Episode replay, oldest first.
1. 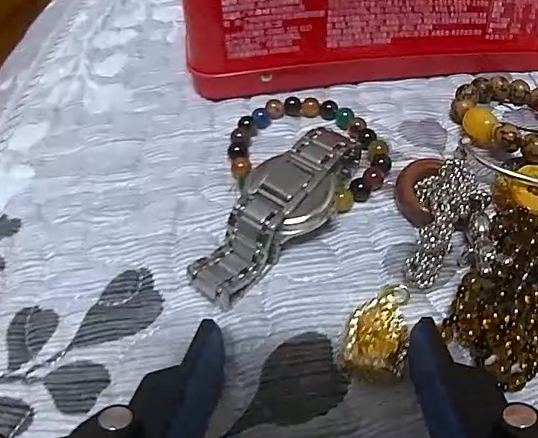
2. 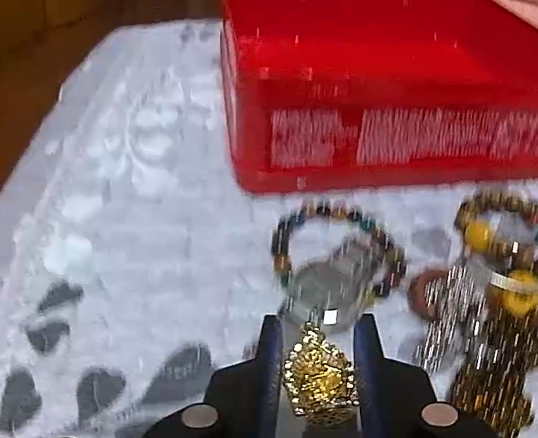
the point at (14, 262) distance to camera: 0.197m.
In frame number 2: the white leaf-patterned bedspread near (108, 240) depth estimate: 0.211m.
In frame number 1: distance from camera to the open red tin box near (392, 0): 0.175m.
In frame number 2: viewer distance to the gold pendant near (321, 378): 0.114m.
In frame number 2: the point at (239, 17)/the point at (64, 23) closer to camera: The point at (239, 17).
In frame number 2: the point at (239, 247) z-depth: 0.212m.
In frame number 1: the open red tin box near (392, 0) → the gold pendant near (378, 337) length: 0.139m.
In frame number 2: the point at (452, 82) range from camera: 0.204m.
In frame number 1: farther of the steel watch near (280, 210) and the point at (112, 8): The point at (112, 8).
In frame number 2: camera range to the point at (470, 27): 0.399m.
